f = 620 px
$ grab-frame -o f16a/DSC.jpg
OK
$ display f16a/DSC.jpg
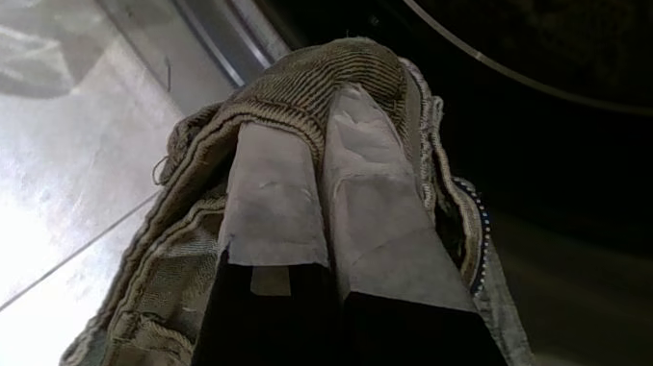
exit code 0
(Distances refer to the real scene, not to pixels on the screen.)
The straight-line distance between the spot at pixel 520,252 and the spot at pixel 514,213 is 3 cm.
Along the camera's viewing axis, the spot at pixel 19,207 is 73 cm out.
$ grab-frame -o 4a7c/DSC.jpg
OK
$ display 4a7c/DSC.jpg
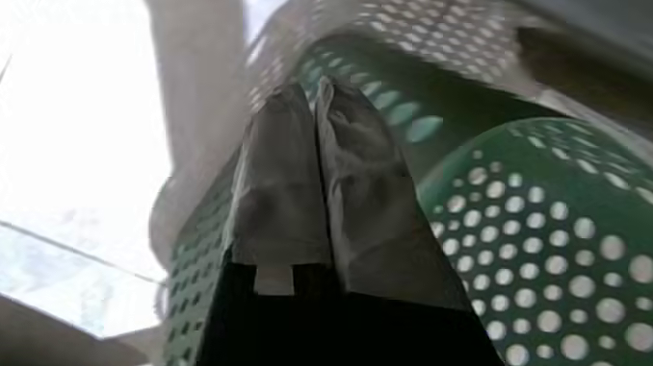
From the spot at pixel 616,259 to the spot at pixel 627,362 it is 8 cm.
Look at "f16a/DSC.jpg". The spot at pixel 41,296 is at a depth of 72 cm.
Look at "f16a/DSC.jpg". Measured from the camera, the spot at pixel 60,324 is 72 cm away.
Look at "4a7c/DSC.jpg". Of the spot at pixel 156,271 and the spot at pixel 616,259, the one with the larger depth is the spot at pixel 156,271.
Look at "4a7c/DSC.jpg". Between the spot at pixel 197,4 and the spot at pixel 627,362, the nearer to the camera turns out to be the spot at pixel 627,362.
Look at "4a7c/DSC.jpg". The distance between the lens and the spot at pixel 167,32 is 56 cm.
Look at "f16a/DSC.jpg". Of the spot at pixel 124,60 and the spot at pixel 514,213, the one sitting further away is the spot at pixel 124,60.
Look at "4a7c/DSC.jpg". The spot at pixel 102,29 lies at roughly 54 cm from the camera.
